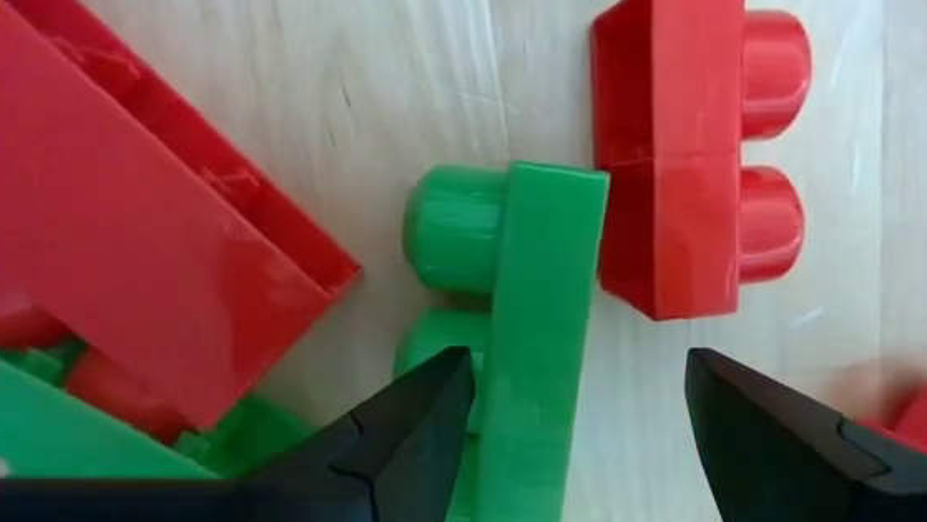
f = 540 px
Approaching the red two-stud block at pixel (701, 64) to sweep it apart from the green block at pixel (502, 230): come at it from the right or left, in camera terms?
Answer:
left
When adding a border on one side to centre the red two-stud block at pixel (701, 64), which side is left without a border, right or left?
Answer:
left
